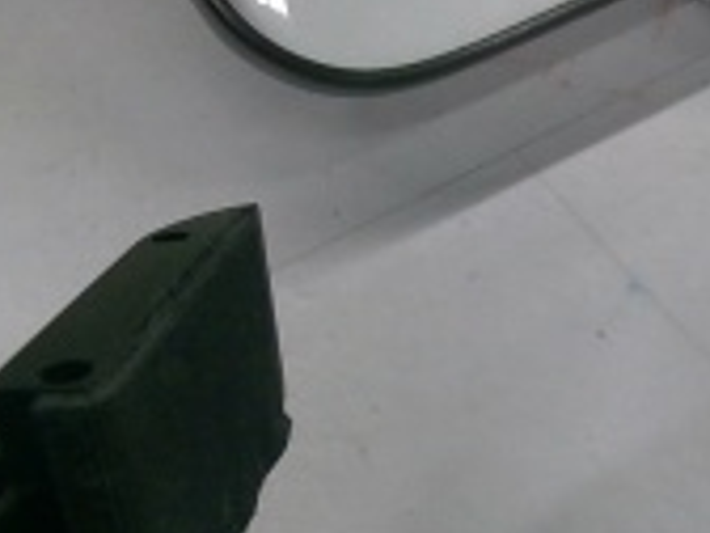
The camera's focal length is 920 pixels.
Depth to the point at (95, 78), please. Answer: Around 8.9 inches
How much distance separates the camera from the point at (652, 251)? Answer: Around 6.9 inches
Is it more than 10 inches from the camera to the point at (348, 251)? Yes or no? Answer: No
